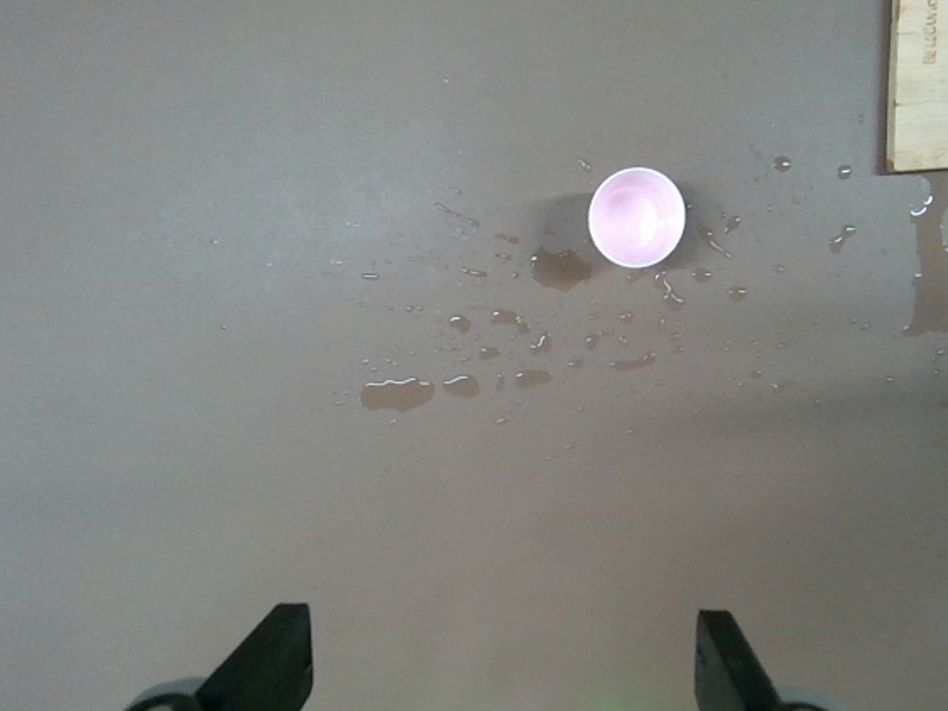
Could you tell me the width of the pink cup? I need it in centimeters. Use a full sentence. Edge to edge, the pink cup spans 8.4 cm.
What's the distance to the pink cup from the camera position? I need it in centimeters. Use a full sentence. Looking through the camera, the pink cup is about 58.2 cm away.
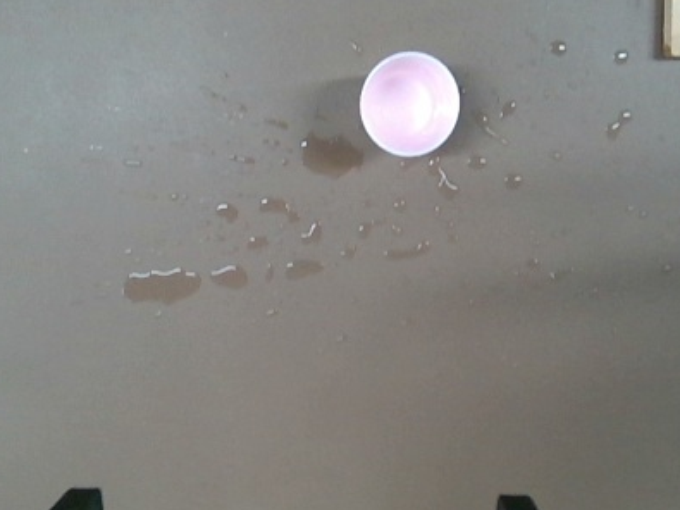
What's the distance to the pink cup from the camera position? I need it in centimeters. Use a full sentence. Looking through the camera, the pink cup is about 57.5 cm away.
